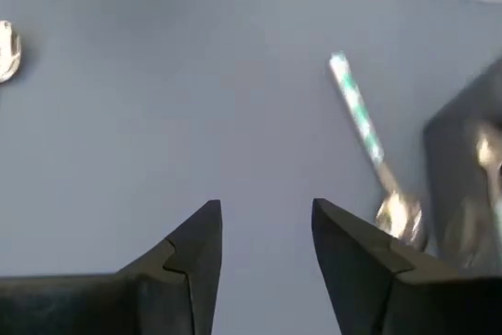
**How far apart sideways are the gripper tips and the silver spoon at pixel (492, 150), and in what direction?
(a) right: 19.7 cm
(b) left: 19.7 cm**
a

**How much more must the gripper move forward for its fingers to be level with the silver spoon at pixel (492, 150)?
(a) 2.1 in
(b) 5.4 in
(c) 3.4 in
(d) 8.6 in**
b

